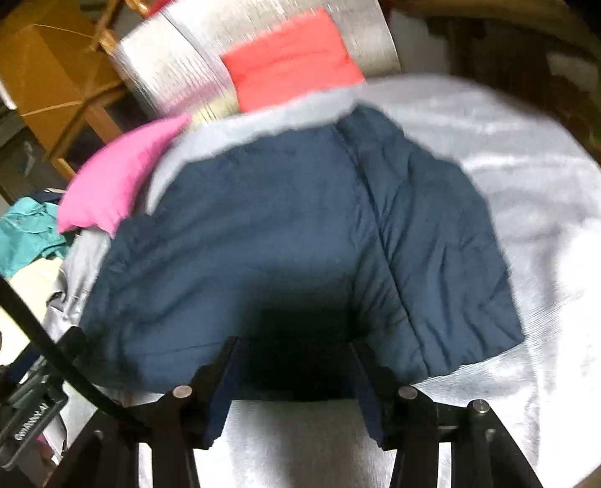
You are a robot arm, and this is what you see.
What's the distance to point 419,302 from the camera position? 12.8 centimetres, roughly.
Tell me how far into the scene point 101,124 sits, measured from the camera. Point 101,124 sits about 71.8 centimetres away.
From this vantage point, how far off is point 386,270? 15.1 centimetres, roughly.
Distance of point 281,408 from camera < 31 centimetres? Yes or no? Yes.
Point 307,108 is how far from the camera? 55.5 centimetres from the camera.
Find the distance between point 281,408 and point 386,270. Around 12.4 centimetres.
